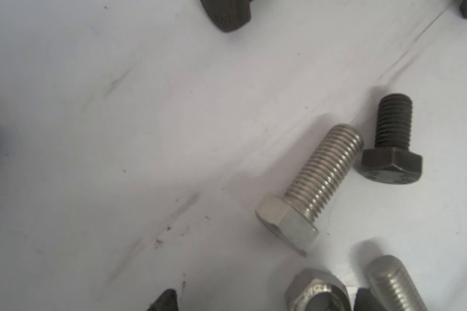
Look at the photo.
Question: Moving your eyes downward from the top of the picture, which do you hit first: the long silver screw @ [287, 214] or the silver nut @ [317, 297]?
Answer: the long silver screw

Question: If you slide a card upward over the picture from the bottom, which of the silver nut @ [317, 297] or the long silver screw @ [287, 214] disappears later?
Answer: the long silver screw

